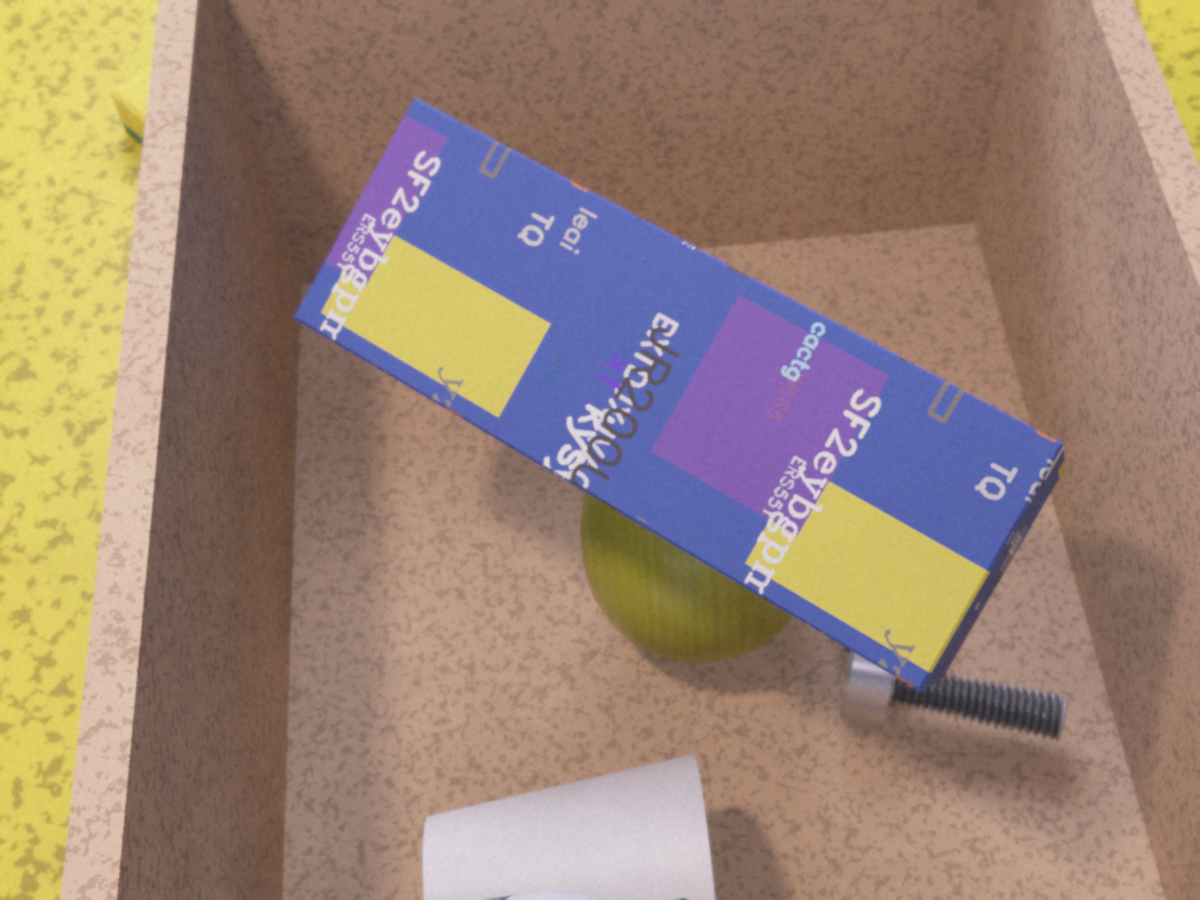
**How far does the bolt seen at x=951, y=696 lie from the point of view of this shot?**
537 millimeters

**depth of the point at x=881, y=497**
421 millimeters

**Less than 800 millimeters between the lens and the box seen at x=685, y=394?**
yep

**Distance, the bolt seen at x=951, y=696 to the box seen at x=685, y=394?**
164 millimeters

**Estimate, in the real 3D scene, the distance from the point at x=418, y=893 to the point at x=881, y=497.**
212 millimeters

